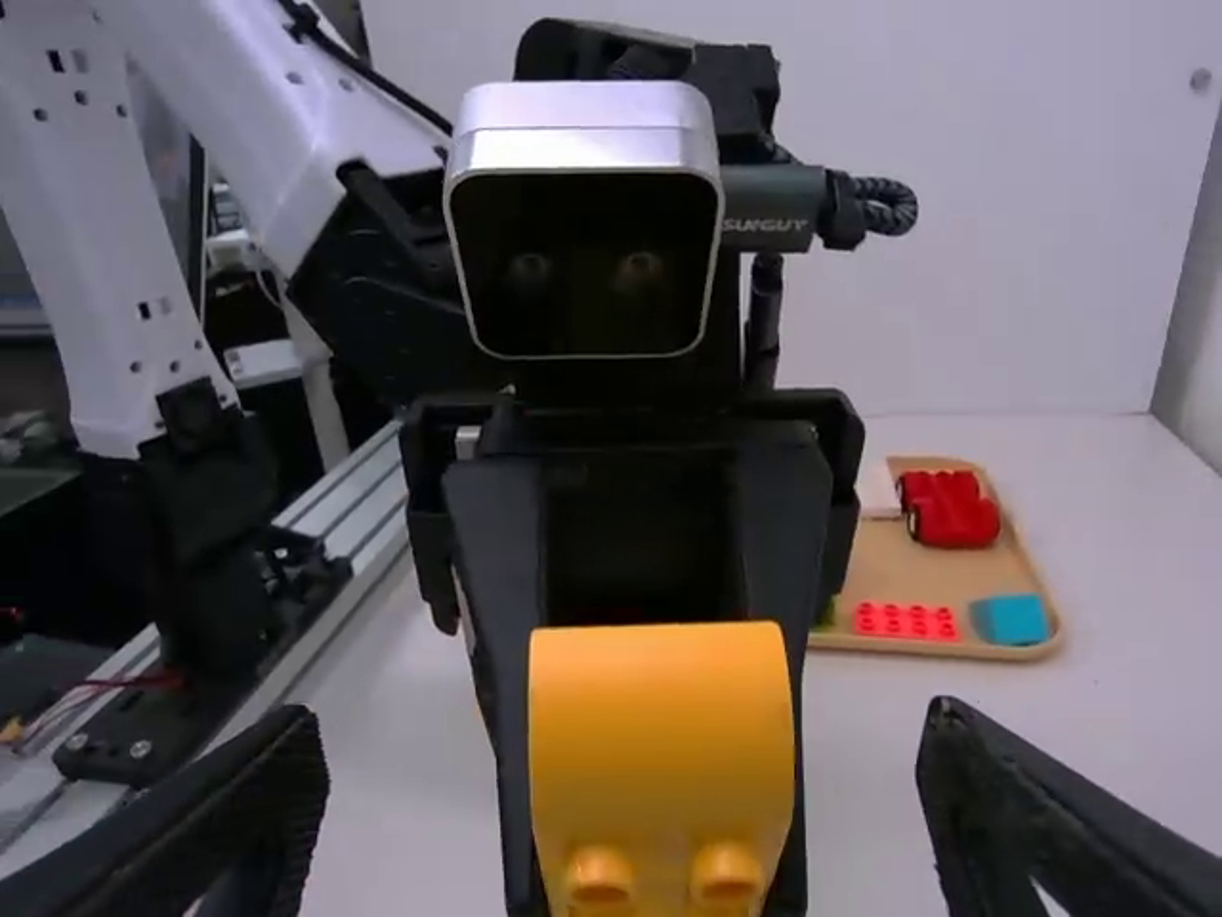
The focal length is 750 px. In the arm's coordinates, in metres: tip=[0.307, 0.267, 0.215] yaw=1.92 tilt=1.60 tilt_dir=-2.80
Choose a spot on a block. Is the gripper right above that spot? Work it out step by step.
Block: pixel (663, 747)
Where the gripper would land: below the picture
Offset right in the picture ≈ 0.006 m
Offset up in the picture ≈ -0.007 m, after correcting for the viewing angle (in raw pixels, the point is above the landing spot)
Picture right, in the arm's axes = (cos(yaw), sin(yaw)) = (cos(1.92), sin(1.92)) = (-0.342, 0.940)
Picture up, in the arm's axes = (-sin(yaw), cos(yaw)) = (-0.940, -0.342)
Move = offset right × picture right + offset up × picture up = 0.006 × (-0.342, 0.940) + (-0.007) × (-0.940, -0.342) = (0.005, 0.008) m
New position = tip + move = (0.307, 0.267) + (0.005, 0.008) = (0.312, 0.275) m
Length of the move = √(0.005² + 0.008²) = 0.009 m
Lined up (within 0.02 m)? 0.009 < 0.02, so yes
